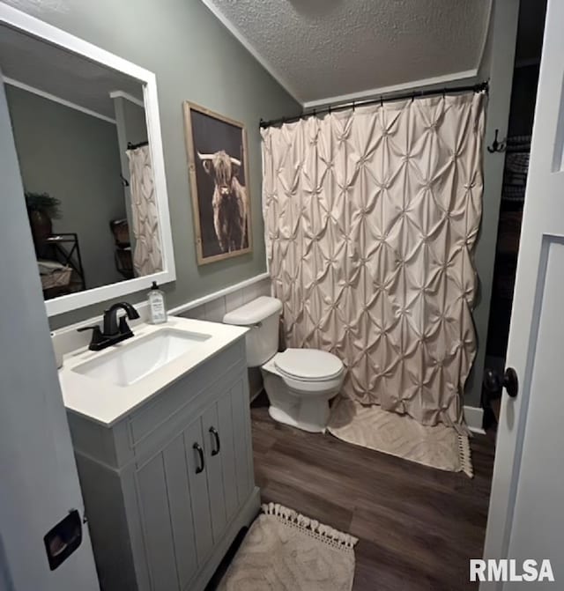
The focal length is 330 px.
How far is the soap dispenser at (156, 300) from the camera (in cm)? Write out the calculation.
Edges: (153, 281), (159, 324)
Real size ≈ 19.3 cm
Apparent size = √((159 − 153)² + (324 − 281)²) = 43 px
Depth = focal length × real size / apparent size = 330 × 19.3 / 43 = 148.1 cm
